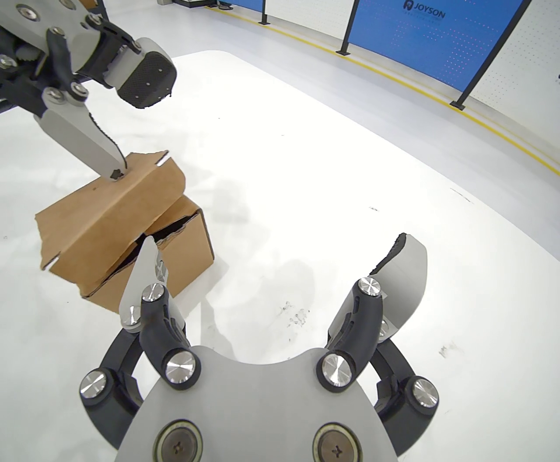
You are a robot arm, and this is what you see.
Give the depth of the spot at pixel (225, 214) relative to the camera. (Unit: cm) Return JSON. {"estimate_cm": 24.4}
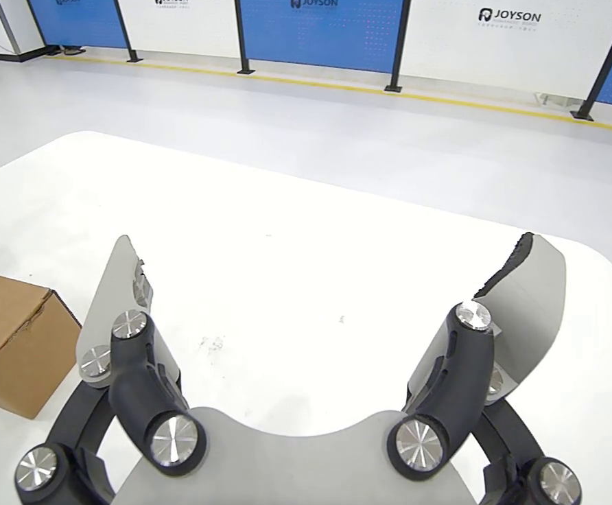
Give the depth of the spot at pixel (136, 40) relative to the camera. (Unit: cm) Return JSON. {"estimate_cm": 292.8}
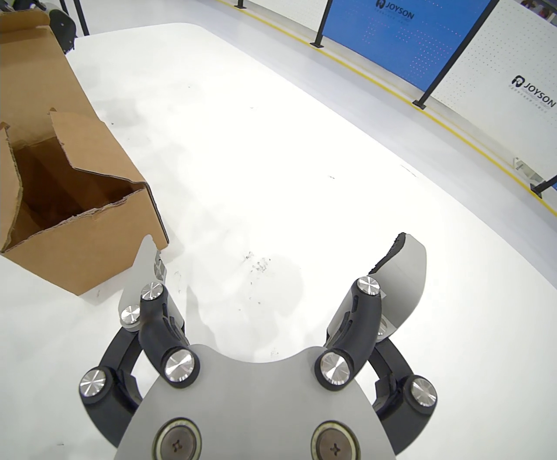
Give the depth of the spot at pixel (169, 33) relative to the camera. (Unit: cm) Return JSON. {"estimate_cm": 43.5}
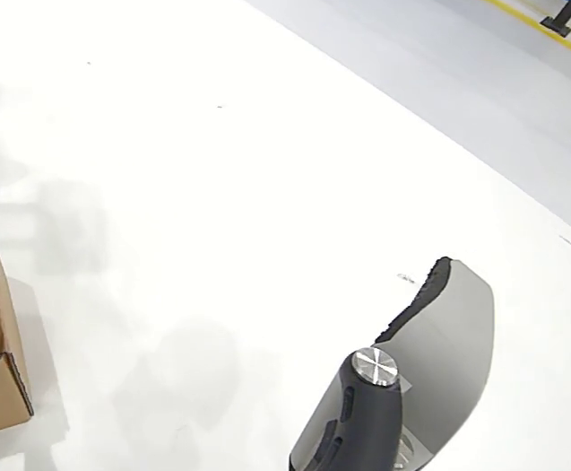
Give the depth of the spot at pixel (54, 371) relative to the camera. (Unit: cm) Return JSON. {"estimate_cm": 18.5}
